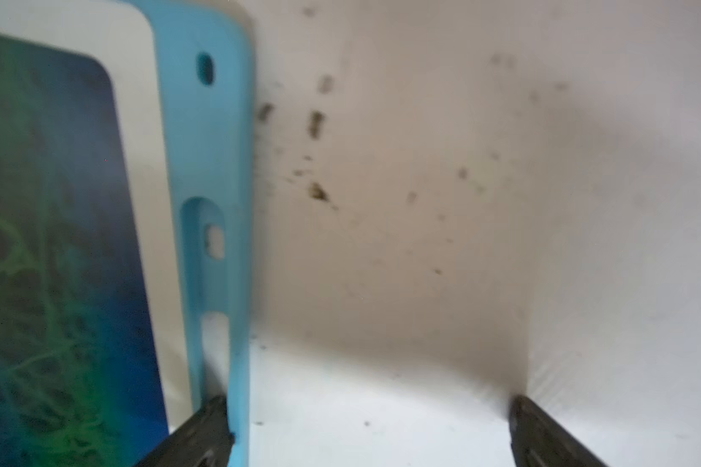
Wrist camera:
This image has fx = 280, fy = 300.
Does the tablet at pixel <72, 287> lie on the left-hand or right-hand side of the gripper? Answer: Left, as far as I can tell.
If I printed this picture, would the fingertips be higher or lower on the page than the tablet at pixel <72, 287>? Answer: In the picture, the fingertips appear lower than the tablet at pixel <72, 287>.
